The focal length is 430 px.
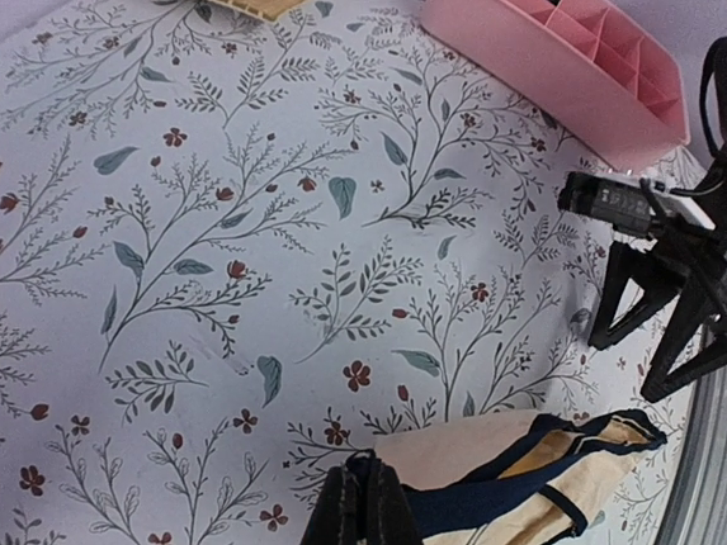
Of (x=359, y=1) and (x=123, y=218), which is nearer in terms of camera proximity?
(x=123, y=218)

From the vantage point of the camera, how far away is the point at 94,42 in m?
0.286

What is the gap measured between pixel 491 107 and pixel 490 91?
23 millimetres

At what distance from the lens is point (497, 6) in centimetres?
32.7

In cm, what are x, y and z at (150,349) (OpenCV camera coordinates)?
(-11.7, 4.3, 21.6)

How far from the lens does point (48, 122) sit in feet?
0.811

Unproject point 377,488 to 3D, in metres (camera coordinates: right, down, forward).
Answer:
(0.003, 0.044, 0.081)

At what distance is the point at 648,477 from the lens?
267 mm

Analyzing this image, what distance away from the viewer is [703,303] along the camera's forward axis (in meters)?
0.179

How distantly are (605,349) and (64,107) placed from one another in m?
0.458

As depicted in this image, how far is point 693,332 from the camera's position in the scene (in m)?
0.186

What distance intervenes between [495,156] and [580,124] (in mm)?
120

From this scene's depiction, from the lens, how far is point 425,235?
0.294m

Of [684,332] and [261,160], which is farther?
[261,160]

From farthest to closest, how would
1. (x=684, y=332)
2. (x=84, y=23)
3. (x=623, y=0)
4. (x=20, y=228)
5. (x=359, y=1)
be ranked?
(x=623, y=0)
(x=359, y=1)
(x=84, y=23)
(x=20, y=228)
(x=684, y=332)

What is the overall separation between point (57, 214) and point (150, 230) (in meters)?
0.067

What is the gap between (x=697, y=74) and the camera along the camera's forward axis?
0.446 m

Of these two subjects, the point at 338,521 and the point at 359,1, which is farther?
the point at 359,1

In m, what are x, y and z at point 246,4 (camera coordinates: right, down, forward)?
(-0.096, -0.220, 0.300)

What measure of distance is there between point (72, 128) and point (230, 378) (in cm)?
21.3

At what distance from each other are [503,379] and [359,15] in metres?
0.359

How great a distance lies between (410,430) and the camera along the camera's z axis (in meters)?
0.238

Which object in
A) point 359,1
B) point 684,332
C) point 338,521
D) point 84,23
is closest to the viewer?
point 338,521
